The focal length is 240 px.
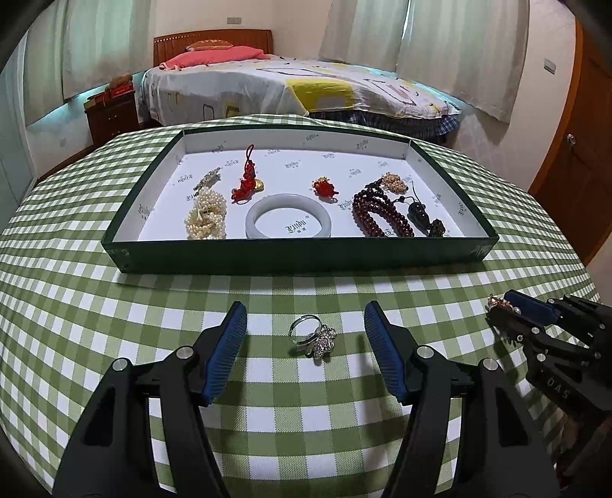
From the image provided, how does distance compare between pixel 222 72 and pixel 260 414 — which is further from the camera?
pixel 222 72

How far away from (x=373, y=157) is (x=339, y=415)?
0.31 meters

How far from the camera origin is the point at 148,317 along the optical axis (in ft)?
0.41

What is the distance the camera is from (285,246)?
137mm

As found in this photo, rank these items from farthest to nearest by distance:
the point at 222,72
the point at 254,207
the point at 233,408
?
the point at 222,72 > the point at 254,207 > the point at 233,408

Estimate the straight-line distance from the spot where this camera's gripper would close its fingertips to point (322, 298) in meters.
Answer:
0.02

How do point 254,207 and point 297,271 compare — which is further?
point 254,207

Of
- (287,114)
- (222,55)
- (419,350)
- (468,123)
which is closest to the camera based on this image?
(419,350)

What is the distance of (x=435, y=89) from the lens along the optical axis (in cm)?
115.9

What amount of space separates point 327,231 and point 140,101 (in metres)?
2.40

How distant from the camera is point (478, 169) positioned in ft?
1.47

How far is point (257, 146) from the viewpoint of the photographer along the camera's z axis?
28.7 cm

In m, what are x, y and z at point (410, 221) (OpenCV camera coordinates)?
(0.102, -0.025, 0.216)

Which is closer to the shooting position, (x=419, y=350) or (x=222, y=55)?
(x=419, y=350)

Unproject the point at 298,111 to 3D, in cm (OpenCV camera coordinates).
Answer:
(-1.8, -29.7, 45.5)

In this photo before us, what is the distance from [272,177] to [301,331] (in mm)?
167

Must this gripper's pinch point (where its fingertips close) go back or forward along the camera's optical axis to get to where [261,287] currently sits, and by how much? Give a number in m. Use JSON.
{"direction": "forward", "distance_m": 0.022}

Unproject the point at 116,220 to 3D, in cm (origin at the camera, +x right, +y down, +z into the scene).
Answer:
(-14.3, -2.0, 13.5)

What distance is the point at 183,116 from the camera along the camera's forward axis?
866mm

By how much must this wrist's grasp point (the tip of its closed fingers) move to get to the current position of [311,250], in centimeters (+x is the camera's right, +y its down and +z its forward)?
(0.3, -3.3, 1.3)

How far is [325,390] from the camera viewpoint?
0.362 ft

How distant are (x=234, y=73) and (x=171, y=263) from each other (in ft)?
2.09

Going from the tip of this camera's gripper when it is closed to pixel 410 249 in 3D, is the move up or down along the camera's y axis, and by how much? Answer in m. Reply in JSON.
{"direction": "up", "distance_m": 0.033}

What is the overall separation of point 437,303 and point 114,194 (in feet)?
1.14

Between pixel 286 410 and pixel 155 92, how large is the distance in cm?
182.6

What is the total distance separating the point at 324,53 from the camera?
5.193 ft

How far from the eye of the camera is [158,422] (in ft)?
0.27
